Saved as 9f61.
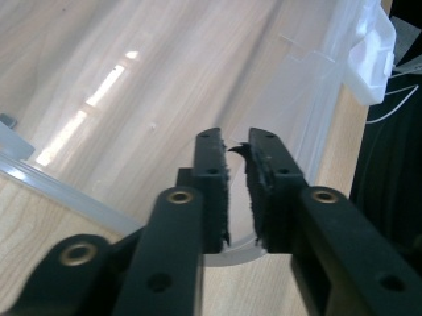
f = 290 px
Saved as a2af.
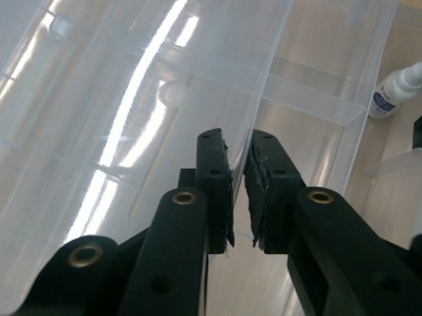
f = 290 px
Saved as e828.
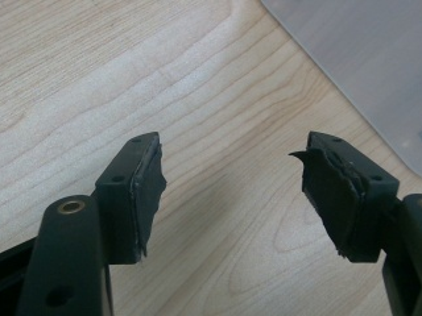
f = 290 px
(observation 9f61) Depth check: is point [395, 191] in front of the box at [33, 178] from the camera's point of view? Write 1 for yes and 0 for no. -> 0
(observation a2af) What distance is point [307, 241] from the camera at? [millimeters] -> 65 millimetres
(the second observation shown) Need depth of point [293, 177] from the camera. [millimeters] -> 80 millimetres
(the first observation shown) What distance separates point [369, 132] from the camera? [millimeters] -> 292 millimetres
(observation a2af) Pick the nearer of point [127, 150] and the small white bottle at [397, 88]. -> The small white bottle at [397, 88]
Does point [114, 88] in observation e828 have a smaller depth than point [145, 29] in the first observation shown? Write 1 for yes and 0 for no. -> 1
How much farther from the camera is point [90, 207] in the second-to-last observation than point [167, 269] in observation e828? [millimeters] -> 147 millimetres
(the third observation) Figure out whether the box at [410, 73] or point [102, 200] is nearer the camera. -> Point [102, 200]
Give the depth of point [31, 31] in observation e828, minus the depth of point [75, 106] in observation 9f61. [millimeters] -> -41 millimetres
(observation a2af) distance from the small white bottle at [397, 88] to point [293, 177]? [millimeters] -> 225 millimetres
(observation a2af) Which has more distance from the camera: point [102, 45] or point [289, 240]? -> Point [102, 45]
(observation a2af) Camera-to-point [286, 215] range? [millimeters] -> 82 millimetres
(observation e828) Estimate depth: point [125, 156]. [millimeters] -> 91 millimetres
